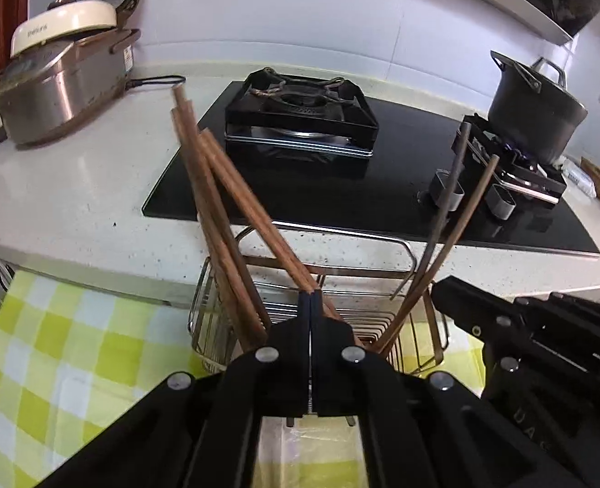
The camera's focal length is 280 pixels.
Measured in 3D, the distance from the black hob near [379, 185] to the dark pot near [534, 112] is 0.338 m.
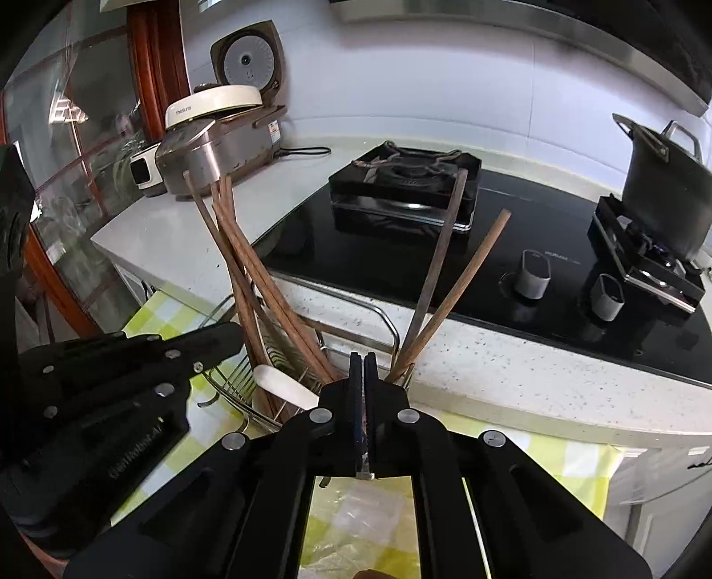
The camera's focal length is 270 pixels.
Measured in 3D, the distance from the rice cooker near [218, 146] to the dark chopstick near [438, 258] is 0.559 m.
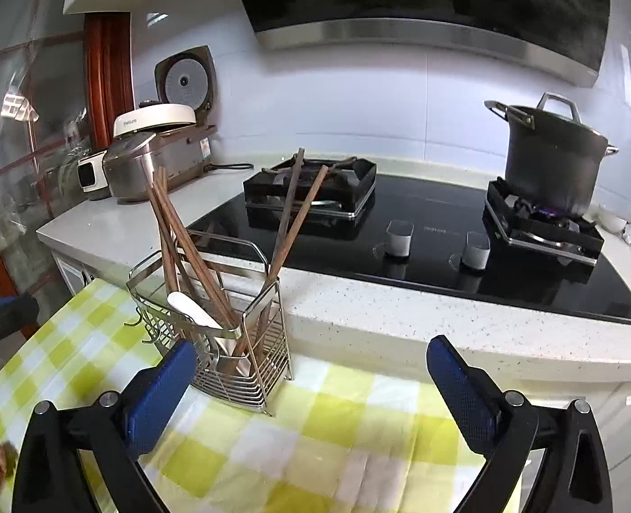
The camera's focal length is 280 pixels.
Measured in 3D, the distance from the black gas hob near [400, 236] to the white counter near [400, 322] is 0.104 m.
